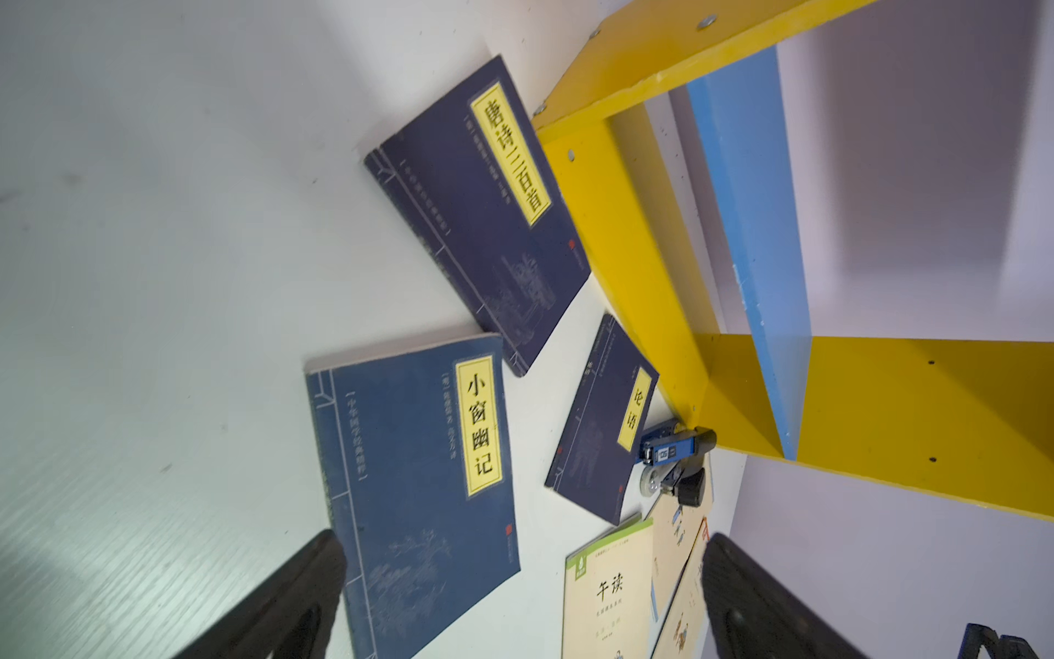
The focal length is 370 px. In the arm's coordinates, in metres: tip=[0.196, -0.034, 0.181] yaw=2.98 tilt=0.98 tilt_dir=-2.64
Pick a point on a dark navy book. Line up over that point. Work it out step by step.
Dark navy book: at (463, 172)
Where the gripper would land: (294, 451)
Error right in the picture ≈ 0.094 m
Error up in the picture ≈ 0.171 m
Picture right, in the arm's axes = (cos(yaw), sin(yaw)) = (cos(2.98), sin(2.98)) = (-0.987, 0.161)
Picture up, in the arm's axes = (-sin(yaw), cos(yaw)) = (-0.161, -0.987)
Move = error right × picture right + error up × picture up = 0.094 × (-0.987, 0.161) + 0.171 × (-0.161, -0.987) = (-0.120, -0.154) m
New position = tip + move = (0.196, -0.034) + (-0.120, -0.154) = (0.076, -0.188) m
Distance to move = √((-0.120)² + (-0.154)²) = 0.195 m
Lined up before moving (within 0.02 m)? 0.195 ≥ 0.02, so no
